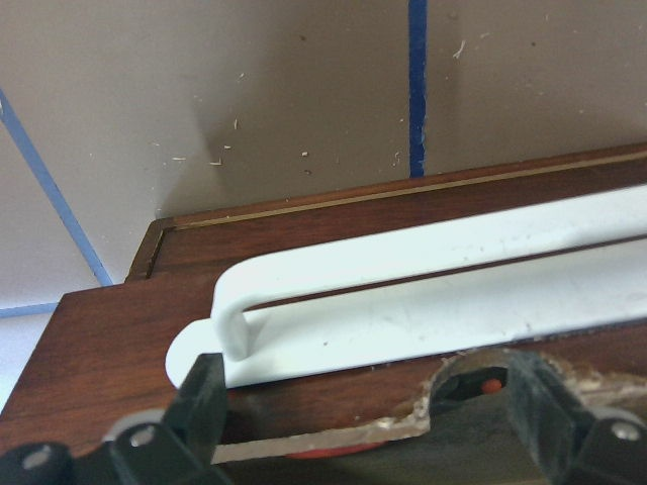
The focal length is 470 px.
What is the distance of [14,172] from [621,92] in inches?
14.84

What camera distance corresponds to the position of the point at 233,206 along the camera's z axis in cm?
32.1

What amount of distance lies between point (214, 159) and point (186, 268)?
0.234ft

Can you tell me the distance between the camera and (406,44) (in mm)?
259

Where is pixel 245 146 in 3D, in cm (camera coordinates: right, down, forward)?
(-5.3, -5.9, 29.3)

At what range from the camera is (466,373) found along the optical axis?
0.186 m

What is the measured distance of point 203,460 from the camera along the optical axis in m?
0.122

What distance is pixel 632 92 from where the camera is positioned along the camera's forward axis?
0.281 meters

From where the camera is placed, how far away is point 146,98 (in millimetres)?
271

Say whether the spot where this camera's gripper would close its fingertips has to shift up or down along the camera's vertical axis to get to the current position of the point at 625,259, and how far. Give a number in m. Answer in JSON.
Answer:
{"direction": "up", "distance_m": 0.031}

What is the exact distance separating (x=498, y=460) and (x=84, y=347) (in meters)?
0.187

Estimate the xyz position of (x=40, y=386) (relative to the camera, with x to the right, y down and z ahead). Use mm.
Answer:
(-130, 65, 210)

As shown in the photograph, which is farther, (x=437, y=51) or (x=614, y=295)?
(x=437, y=51)

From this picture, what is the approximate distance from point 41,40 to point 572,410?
0.953ft

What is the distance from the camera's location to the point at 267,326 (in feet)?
0.660

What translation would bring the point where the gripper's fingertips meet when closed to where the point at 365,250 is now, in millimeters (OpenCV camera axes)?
(1, -35, 16)

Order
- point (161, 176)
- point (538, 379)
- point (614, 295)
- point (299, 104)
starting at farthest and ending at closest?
point (161, 176), point (299, 104), point (614, 295), point (538, 379)

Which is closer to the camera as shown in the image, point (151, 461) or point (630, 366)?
point (151, 461)

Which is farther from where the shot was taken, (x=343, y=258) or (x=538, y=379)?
(x=343, y=258)

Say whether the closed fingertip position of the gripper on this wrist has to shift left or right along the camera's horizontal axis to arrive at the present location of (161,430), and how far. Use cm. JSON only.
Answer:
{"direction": "left", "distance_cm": 4.8}

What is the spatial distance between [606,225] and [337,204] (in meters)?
0.167

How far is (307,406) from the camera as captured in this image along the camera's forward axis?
18.6 centimetres

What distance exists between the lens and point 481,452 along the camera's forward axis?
0.173m

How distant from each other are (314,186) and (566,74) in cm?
16.4

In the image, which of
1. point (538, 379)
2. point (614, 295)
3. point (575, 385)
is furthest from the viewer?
point (614, 295)

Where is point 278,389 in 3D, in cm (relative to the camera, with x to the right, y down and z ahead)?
(-2.1, 6.0, 19.2)

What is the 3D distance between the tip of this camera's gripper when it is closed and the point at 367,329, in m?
0.042
